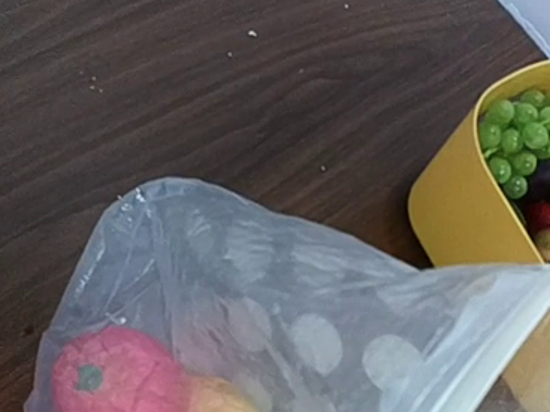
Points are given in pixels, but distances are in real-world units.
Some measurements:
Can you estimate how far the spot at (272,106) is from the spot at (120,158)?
12.3 cm.

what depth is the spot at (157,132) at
35.3 cm.

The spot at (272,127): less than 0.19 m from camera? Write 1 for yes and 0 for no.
0

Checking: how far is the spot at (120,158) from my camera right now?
33.8 cm.

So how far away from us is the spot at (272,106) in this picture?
38.6 cm.

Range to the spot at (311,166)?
37.3 cm.

